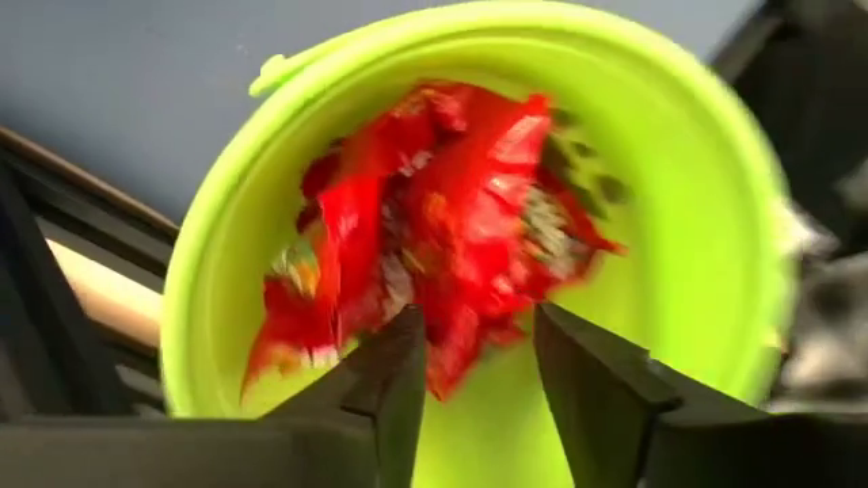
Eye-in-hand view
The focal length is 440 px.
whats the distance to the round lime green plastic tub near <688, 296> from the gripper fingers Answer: about 7.0 cm
